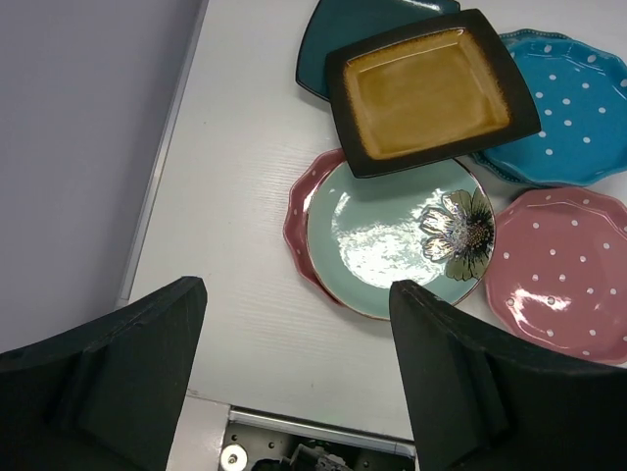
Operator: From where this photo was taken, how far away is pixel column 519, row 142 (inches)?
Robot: around 16.4in
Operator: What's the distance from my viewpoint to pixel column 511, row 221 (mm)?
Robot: around 433mm
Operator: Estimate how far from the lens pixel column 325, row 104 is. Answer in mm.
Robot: around 477mm
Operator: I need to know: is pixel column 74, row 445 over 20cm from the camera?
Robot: no
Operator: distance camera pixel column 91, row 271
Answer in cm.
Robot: around 42.7cm
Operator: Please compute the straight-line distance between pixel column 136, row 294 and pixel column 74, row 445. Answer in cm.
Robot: around 41.0cm
